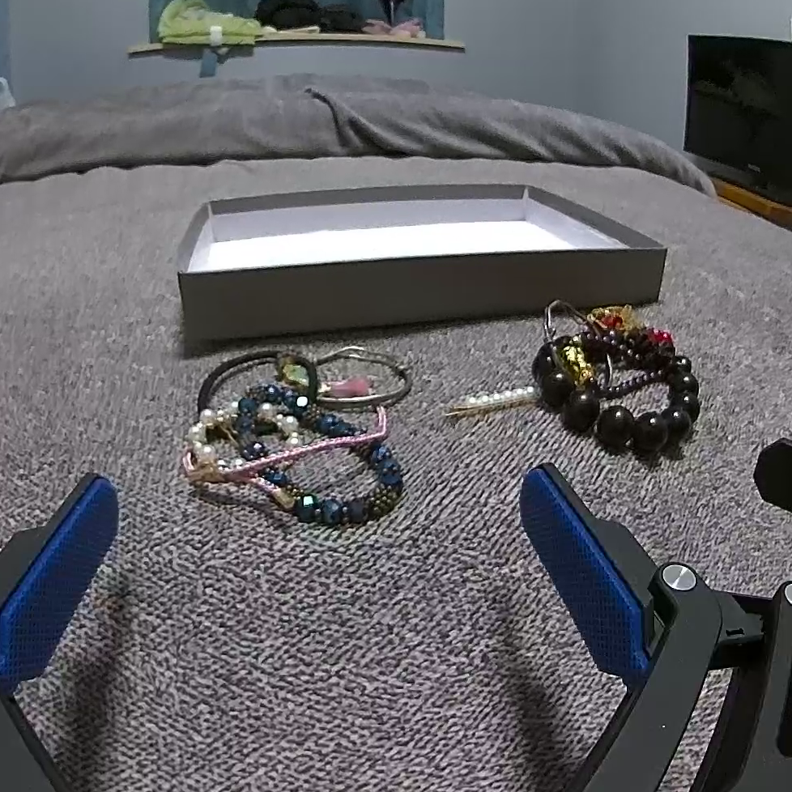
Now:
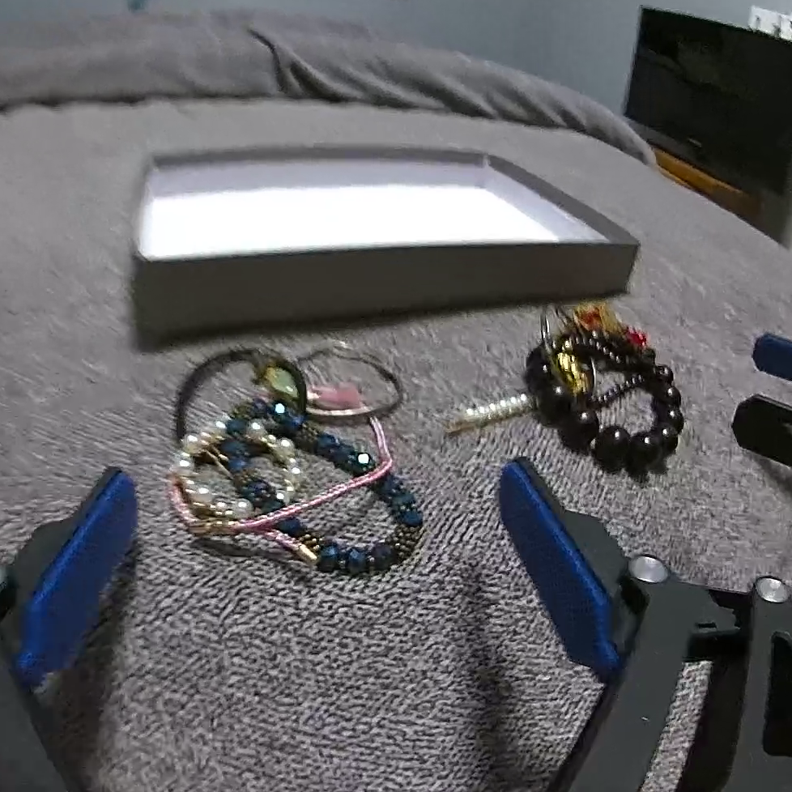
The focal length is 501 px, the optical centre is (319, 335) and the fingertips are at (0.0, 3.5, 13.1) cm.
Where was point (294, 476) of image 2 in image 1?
[293, 446]
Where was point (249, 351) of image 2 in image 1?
[274, 354]
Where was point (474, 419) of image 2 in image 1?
[475, 406]
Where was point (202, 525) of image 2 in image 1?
[197, 472]
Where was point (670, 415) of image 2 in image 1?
[684, 400]
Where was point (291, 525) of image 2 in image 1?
[276, 476]
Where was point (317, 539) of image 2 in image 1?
[297, 491]
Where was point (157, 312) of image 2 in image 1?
[197, 323]
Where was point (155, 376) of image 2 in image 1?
[190, 374]
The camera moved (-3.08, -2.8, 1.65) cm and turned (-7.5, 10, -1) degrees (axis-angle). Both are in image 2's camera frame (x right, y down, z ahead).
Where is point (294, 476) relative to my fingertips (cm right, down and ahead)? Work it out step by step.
In image 1: (293, 446)
Lens distortion: small
Corrected for the turn = (293, 446) rotated by (7.5, -10, 1) degrees = (204, 379)
Shift in y = 379 − 476 = -97 px
Pixels from centre = 379 − 335 = 44 px
Depth = (focal length × move down − pixels from centre × move ahead) ÷ shift = (501 × (-2.8) − 44 × 1.65) ÷ (-97) = (-1402.8 − 72.6) ÷ (-97) = -1475.4 ÷ (-97) = 15.2 cm
Right of the camera = (x − centre x) × depth ÷ focal length = (294 − 319) × 15.2 ÷ 501 = -0.8 cm
Down from the camera = (y − centre y) × depth ÷ focal length = (476 − 335) × 15.2 ÷ 501 = 4.3 cm
From the fingertips = (right, down, depth) − fingertips = (-0.8, 4.3, 15.2) − (0.0, 3.5, 13.1) = (-0.8, 0.8, 2.1) cm
Would the fingertips close on that exact spot? no
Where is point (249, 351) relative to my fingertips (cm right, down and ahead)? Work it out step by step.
In image 1: (274, 354)
Lens distortion: small
Corrected for the turn = (274, 354) rotated by (7.5, -10, 1) degrees = (183, 286)
Shift in x = 183 − 249 = -66 px
Pixels from centre = 183 − 319 = -136 px
Depth = (focal length × move right − pixels from centre × move ahead) ÷ shift = (501 × (-3.08) − (-136) × 1.65) ÷ (-66) = (-1543.08 − (-224.4)) ÷ (-66) = -1318.68 ÷ (-66) = 20.0 cm
Right of the camera = (x − centre x) × depth ÷ focal length = (249 − 319) × 20.0 ÷ 501 = -2.8 cm
Down from the camera = (y − centre y) × depth ÷ focal length = (351 − 335) × 20.0 ÷ 501 = 0.6 cm
From the fingertips = (right, down, depth) − fingertips = (-2.8, 0.6, 20.0) − (0.0, 3.5, 13.1) = (-2.8, -2.9, 6.9) cm
Would the fingertips close on that exact spot? no
